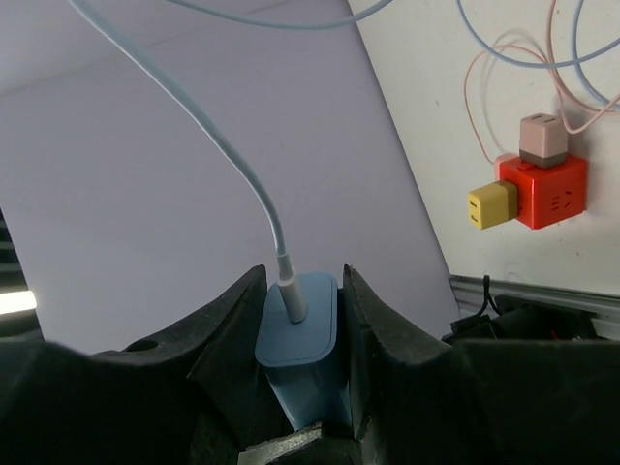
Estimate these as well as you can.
State which way the yellow charger must move sideways for it to be horizontally centred in the photo.
[A] right
[B] left
-> B
which way sideways does the orange-red cube block seen at x=552, y=193 need to go in the picture to line up with the gripper?
[A] left
[B] right
-> A
Quick check: if the gripper pushes 10 cm straight ahead, do the fingertips stop short of the yellow charger?
[A] Yes
[B] No
-> A
